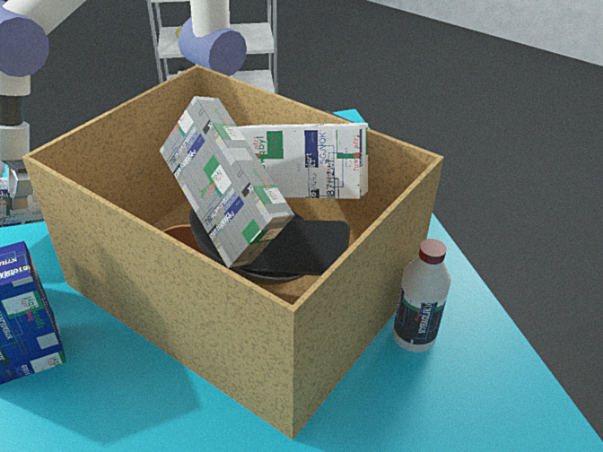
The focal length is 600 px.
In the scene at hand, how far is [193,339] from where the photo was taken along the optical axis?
68.9 centimetres

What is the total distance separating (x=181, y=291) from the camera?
641 millimetres

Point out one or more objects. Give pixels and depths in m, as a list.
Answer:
- bottle (422, 298): 0.703 m

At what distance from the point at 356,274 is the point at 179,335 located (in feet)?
0.763

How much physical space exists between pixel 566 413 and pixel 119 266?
55.2 centimetres

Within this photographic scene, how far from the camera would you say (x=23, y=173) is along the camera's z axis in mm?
801

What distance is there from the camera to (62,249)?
2.578 feet

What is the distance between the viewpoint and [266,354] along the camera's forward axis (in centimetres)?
60.3

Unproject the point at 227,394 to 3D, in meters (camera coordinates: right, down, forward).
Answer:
(-0.089, 0.201, 0.714)

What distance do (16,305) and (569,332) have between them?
1691mm

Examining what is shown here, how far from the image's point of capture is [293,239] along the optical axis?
0.712m

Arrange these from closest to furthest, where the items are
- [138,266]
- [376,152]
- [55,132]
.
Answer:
1. [138,266]
2. [376,152]
3. [55,132]

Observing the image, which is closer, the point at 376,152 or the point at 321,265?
the point at 321,265

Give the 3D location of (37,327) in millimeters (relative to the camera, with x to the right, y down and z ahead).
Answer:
(-308, 119, 692)

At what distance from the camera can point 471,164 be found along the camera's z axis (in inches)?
100.34

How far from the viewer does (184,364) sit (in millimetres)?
745

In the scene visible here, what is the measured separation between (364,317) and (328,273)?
166 mm
